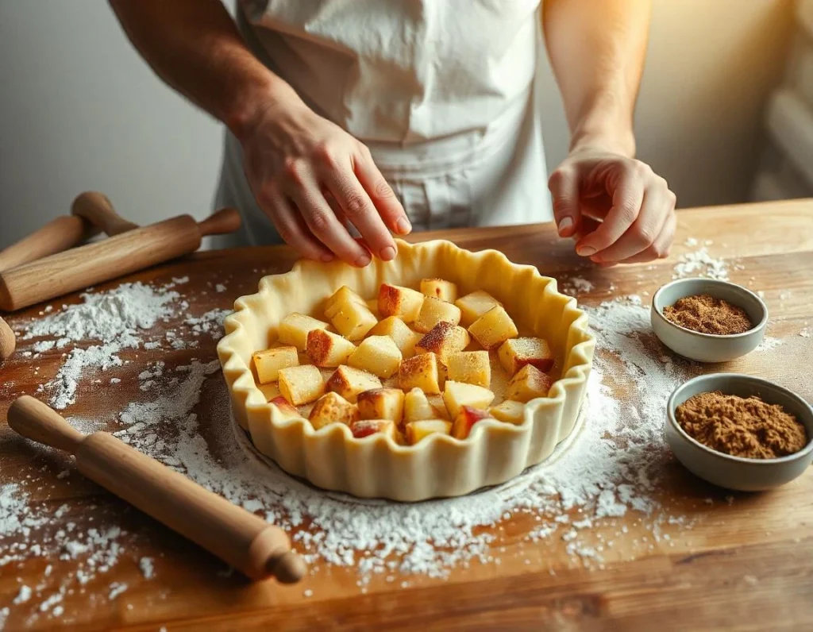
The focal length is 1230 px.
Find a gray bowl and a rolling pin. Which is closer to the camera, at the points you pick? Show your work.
Gray bowl: at (708, 341), depth ≈ 89.3 cm
Rolling pin: at (164, 495), depth ≈ 75.9 cm
Depths: 75.9 < 89.3
Answer: rolling pin
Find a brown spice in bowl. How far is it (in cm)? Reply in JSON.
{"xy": [741, 426], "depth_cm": 79.4}
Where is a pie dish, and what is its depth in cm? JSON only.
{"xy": [433, 452], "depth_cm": 77.6}
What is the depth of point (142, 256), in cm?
102.3
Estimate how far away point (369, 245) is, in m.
0.937
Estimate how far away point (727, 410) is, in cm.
80.8
